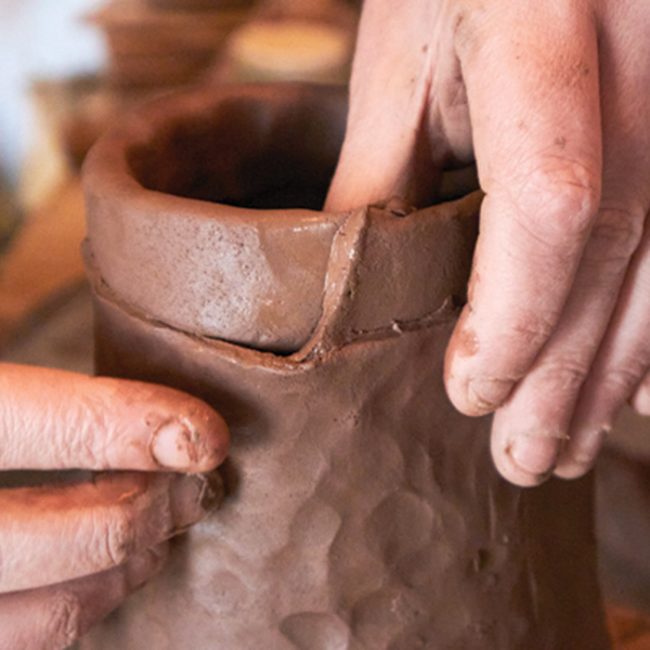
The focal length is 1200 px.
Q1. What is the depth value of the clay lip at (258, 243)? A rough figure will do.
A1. around 0.20 meters

